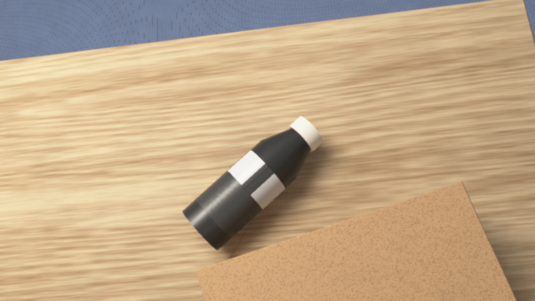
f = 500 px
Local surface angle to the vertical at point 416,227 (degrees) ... 90
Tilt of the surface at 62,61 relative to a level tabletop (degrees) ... 0
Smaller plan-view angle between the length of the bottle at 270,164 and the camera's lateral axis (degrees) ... 42
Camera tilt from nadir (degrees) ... 19
